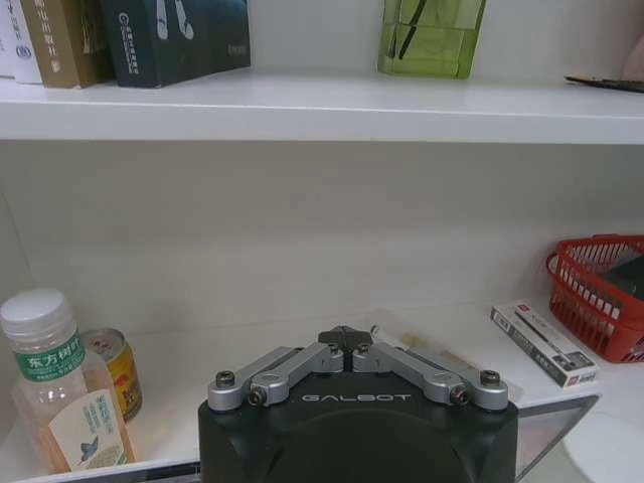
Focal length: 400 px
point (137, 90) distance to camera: 23 centimetres
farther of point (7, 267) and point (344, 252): point (344, 252)
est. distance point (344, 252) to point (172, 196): 23 centimetres
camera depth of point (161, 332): 55 centimetres
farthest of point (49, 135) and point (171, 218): point (171, 218)
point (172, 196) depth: 46 centimetres
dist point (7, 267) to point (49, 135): 32 centimetres
